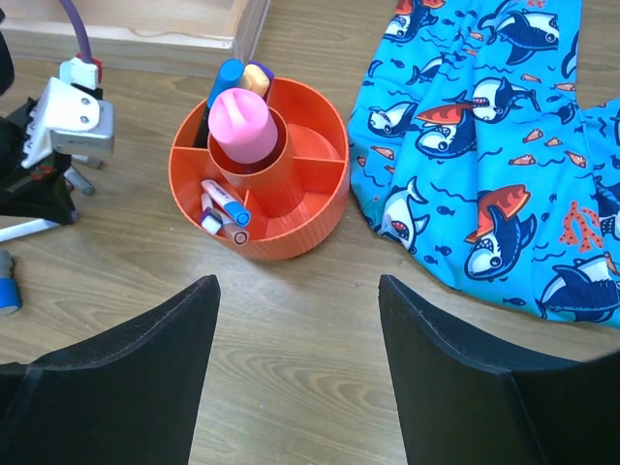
(1) Give me the direct distance from the round orange tub at <292, 236> to the blue-topped pen at <230, 75>. Answer in a sentence.
Solution: The straight-line distance between the round orange tub at <292, 236> and the blue-topped pen at <230, 75> is 125 millimeters.
(2) Give me the direct distance from the pink tube at <240, 121> to the shark-print cloth at <485, 144>. Answer in a sentence.
Solution: The straight-line distance between the pink tube at <240, 121> and the shark-print cloth at <485, 144> is 214 millimeters.
(3) Give me the direct distance from the point at <259, 195> to the point at <571, 128>. Answer in a sentence.
Solution: The straight-line distance between the point at <259, 195> and the point at <571, 128> is 288 millimeters.
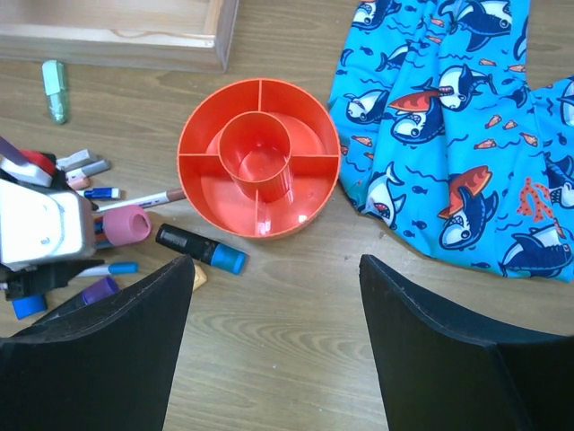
(4) Give me the direct distance from the point at <278, 66> to the blue shark-print cloth at <448, 117>. Answer in a sentence.
Solution: The straight-line distance between the point at <278, 66> and the blue shark-print cloth at <448, 117> is 212 millimeters.
(5) Give me the direct distance from the point at <531, 22> to the point at <279, 128>. Answer in a sentence.
Solution: The straight-line distance between the point at <531, 22> and the point at <279, 128> is 355 millimeters.
(6) Give me the direct distance from the point at <520, 170> to the point at <102, 323>. Answer in a sentence.
Solution: The straight-line distance between the point at <520, 170> and the point at <102, 323> is 392 millimeters.
